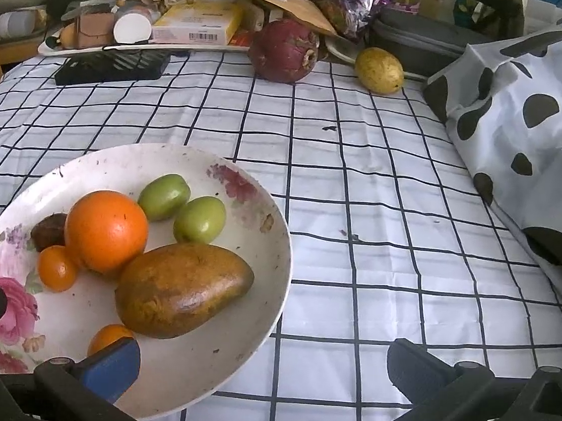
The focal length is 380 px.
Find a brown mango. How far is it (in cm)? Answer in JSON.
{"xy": [173, 289], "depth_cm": 18.4}
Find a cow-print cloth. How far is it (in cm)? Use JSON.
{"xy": [559, 121], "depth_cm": 29.7}
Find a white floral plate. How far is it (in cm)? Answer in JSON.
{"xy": [41, 325], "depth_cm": 19.9}
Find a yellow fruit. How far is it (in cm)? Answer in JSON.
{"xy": [377, 68], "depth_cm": 38.6}
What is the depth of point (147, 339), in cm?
20.2
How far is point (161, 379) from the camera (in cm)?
18.5
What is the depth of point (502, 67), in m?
0.325
